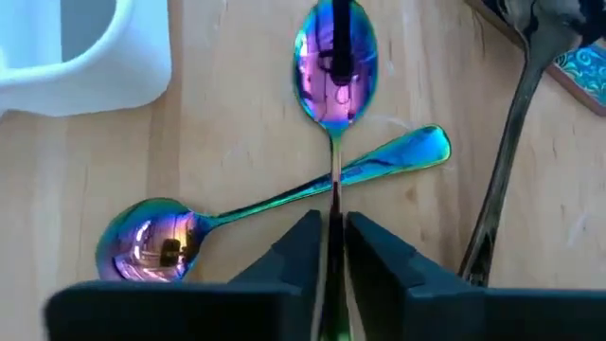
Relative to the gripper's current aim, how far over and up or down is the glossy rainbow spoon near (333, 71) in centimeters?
0.0 cm to the left, then 5.2 cm up
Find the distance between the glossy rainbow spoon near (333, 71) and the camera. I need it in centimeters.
11.1 cm
